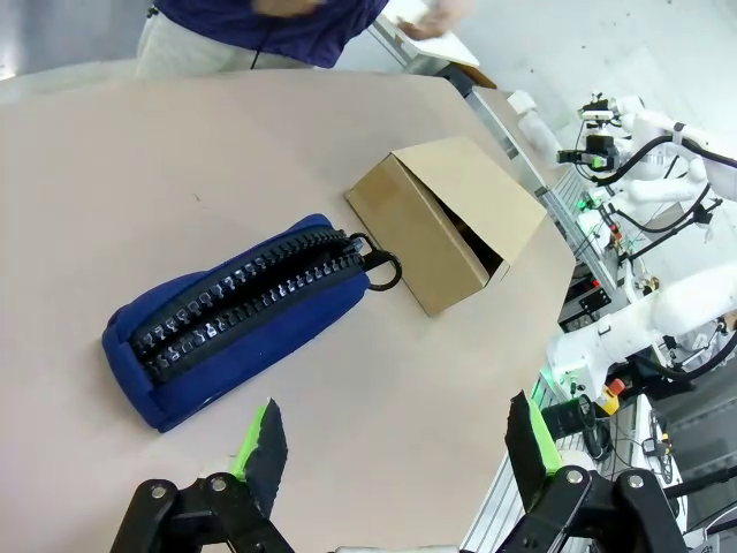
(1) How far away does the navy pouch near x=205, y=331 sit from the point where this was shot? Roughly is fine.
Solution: 227 millimetres
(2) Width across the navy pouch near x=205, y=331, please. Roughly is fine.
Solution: 70 millimetres
